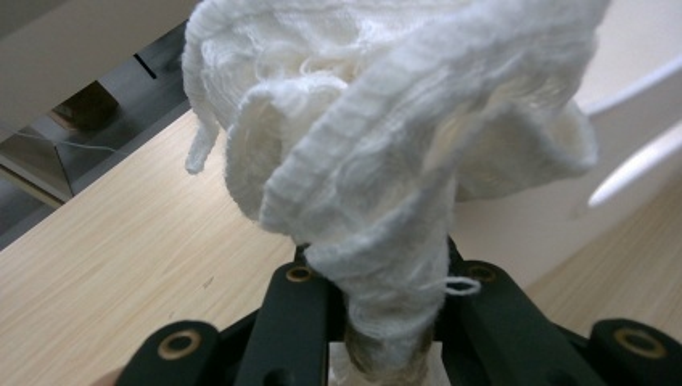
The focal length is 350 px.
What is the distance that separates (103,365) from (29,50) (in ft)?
4.753

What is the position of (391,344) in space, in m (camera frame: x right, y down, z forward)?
(0.010, 0.031, 0.072)

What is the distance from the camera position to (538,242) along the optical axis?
20.6 cm

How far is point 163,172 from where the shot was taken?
13.36 inches

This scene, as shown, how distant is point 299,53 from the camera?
0.223 feet

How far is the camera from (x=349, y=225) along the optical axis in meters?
0.065

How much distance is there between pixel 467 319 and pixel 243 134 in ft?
0.184

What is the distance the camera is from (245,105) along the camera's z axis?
6.9 cm

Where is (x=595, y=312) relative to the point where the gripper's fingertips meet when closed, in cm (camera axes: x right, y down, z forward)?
(12.1, 5.4, 6.4)

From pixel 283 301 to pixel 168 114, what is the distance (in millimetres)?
1837

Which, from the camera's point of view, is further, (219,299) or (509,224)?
(219,299)

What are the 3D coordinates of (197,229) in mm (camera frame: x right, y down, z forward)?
(-118, 29, 284)

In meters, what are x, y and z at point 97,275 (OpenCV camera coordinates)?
(-0.201, 0.068, 0.286)

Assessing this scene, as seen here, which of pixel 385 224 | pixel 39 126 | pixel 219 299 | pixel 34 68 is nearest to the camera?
pixel 385 224

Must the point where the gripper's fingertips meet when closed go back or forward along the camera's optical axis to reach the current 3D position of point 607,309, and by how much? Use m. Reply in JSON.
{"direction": "forward", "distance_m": 0.063}

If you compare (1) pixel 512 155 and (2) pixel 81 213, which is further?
(2) pixel 81 213

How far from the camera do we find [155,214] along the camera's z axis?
12.12 inches

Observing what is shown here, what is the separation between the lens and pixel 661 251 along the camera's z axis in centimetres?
18.4

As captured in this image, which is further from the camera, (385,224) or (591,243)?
(591,243)

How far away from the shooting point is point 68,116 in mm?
1734

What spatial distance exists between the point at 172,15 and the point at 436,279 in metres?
1.713

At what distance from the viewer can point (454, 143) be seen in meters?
0.058

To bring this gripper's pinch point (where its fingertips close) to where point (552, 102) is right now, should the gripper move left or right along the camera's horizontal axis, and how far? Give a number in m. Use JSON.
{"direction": "right", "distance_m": 0.027}

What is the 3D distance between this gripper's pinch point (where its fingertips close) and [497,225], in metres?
0.137

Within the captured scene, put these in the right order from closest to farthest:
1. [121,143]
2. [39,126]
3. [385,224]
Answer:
[385,224] → [121,143] → [39,126]

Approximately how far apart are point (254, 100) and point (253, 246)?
8.09 inches
